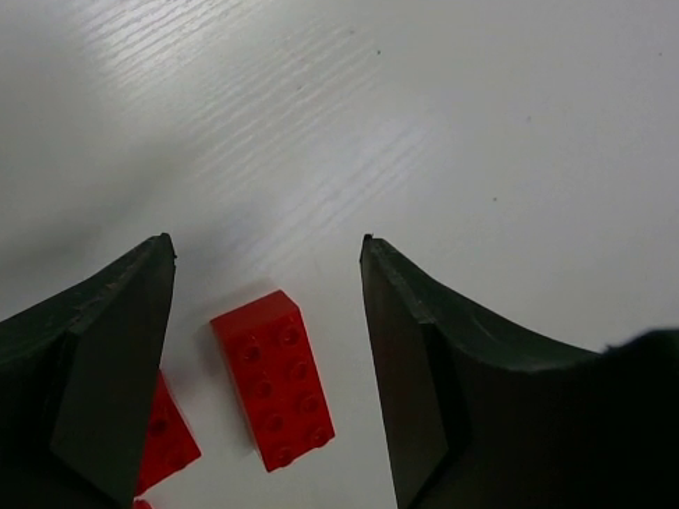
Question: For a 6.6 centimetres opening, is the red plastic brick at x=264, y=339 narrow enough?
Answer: Yes.

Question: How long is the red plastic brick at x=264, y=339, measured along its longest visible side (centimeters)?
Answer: 6.5

